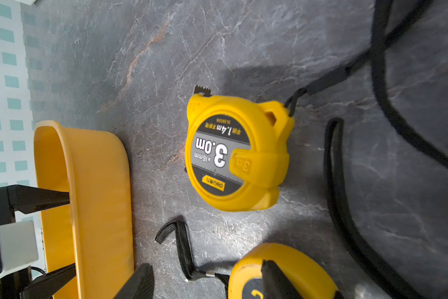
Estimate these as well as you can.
Input: Edge to edge, how wide is the tape measure @ (236,155) in cm? Reply in plain English.
Output: It measures about 5.9 centimetres.
Input: Quick one: depth of the tape measure @ (236,155) in cm? Reply in plain English.
Output: Maybe 9.7 centimetres.
